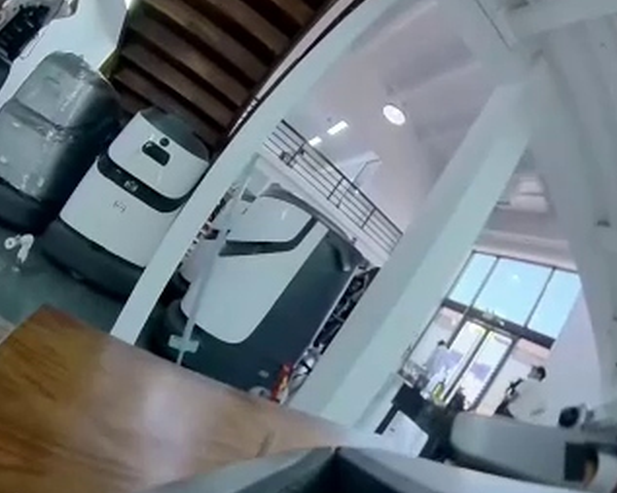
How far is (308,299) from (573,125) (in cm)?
215.1

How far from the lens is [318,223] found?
4.861 feet

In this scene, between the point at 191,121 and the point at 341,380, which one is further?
the point at 191,121

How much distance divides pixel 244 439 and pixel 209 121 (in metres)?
2.70

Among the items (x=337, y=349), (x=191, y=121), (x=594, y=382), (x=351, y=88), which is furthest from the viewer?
(x=351, y=88)

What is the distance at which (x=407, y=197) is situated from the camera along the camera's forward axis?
7.48m

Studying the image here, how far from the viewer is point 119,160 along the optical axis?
1.51 m

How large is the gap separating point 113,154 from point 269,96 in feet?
3.28

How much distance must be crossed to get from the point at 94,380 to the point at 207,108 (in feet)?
8.47

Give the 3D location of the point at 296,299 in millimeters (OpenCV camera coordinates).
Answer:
(-59, 258, 1431)

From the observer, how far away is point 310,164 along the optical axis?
7.00m

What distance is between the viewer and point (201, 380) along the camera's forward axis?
49.4 cm

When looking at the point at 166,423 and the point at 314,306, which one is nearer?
the point at 166,423

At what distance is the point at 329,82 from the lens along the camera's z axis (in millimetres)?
6345

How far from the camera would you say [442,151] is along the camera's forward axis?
621.0cm

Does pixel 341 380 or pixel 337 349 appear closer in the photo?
pixel 341 380

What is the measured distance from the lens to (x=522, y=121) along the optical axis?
1.38 meters

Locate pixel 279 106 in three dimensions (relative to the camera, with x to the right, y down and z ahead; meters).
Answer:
(-0.115, -0.552, 1.130)

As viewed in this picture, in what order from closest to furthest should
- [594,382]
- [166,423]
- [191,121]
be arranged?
[166,423] < [191,121] < [594,382]

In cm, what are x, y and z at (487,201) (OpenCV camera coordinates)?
(85.3, -24.1, 129.0)

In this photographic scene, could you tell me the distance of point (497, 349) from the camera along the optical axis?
5.57m

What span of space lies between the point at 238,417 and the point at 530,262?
795.8 centimetres

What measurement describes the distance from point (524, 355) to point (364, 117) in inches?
251.34
